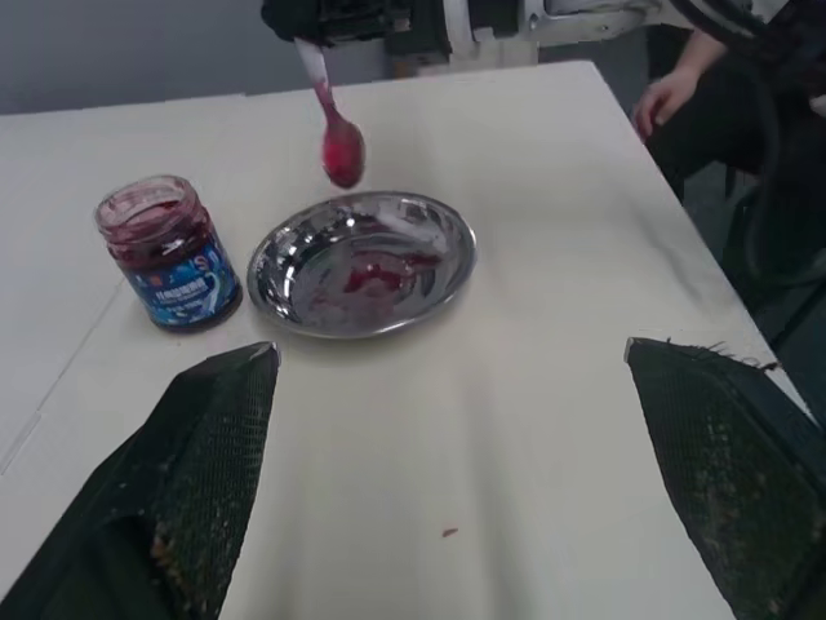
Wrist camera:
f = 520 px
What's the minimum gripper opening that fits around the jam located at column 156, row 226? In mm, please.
53 millimeters

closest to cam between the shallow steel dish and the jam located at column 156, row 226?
the jam

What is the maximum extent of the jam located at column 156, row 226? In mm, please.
89 millimeters

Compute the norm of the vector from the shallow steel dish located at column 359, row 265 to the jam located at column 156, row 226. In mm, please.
121 millimeters

